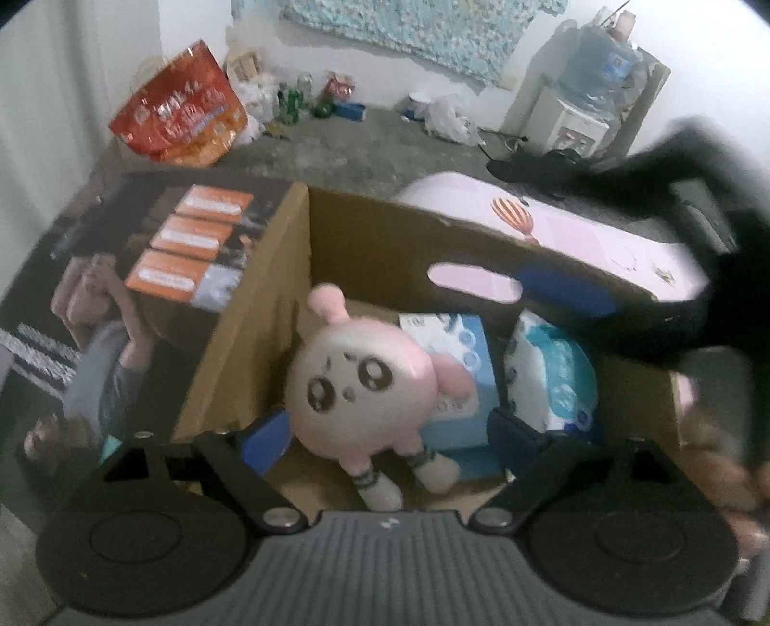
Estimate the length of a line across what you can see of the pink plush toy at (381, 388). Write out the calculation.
Actual size ≈ 8.3 cm
Edges: (337, 461), (412, 339)
Apparent size = √((412 - 337)² + (461 - 339)²) = 143 px
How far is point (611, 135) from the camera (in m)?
1.287
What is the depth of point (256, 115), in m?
1.178
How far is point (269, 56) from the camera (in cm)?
119.5
